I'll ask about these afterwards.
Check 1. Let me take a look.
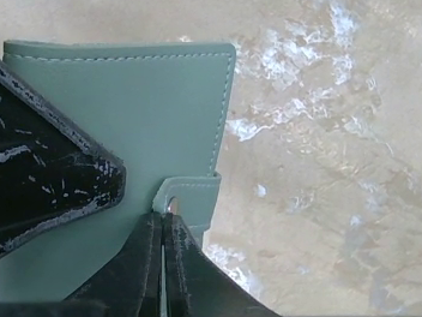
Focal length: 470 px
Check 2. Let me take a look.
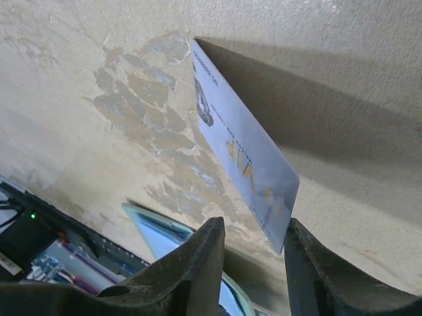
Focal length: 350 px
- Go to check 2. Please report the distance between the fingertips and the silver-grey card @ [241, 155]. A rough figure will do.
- 3 centimetres.
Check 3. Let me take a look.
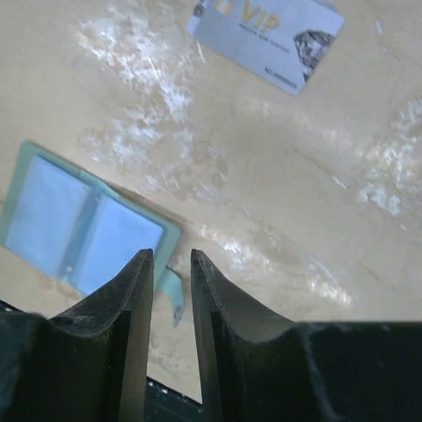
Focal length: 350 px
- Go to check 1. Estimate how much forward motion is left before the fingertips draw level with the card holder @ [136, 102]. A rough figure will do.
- 2 centimetres.
